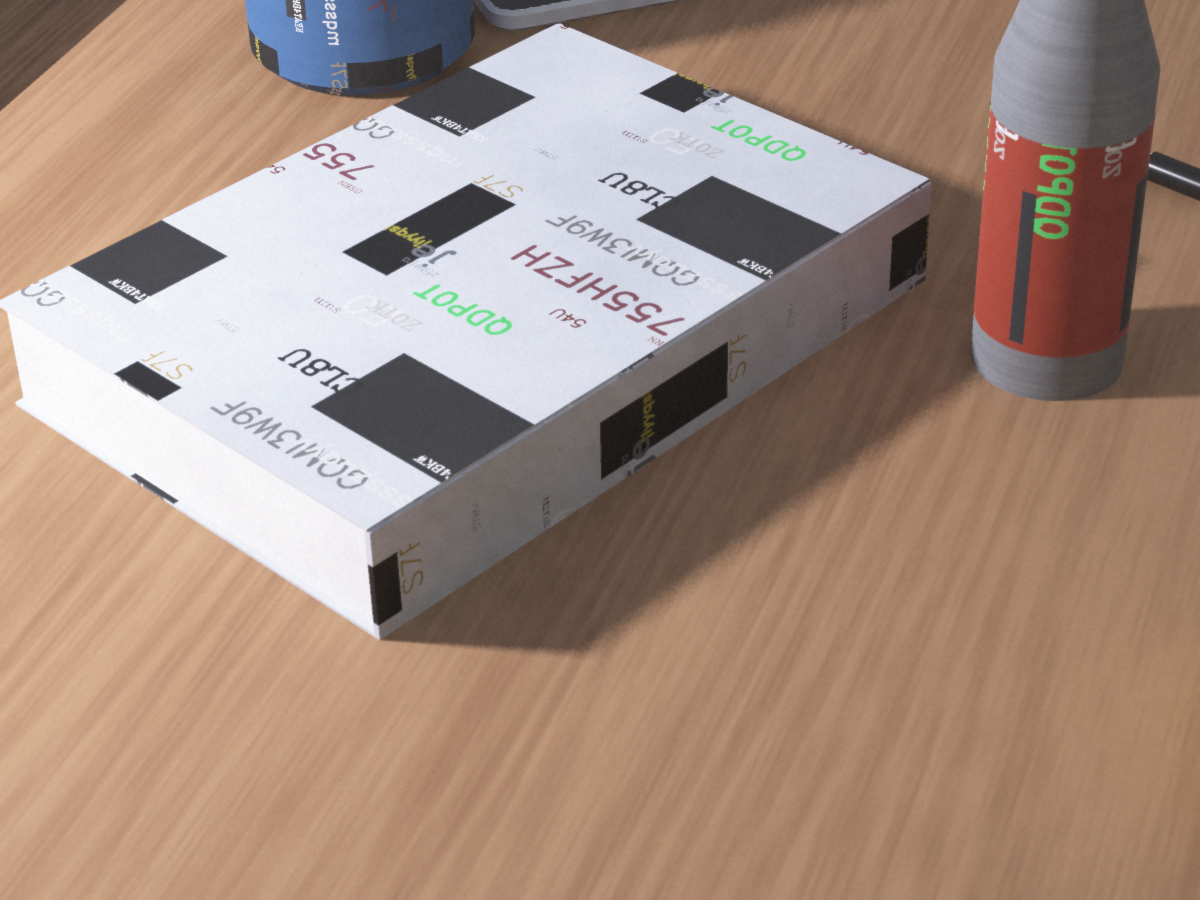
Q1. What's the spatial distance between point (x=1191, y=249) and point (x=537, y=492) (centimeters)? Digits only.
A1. 24.1

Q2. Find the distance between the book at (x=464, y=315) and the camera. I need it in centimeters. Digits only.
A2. 69.2

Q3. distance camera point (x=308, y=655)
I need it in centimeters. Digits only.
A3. 63.3

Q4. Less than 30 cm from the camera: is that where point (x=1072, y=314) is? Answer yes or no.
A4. No

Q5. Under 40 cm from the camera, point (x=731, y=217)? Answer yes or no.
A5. No

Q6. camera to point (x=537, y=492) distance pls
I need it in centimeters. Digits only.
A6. 66.2

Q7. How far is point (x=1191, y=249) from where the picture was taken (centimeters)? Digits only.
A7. 77.8

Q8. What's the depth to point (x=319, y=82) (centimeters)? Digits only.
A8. 86.0

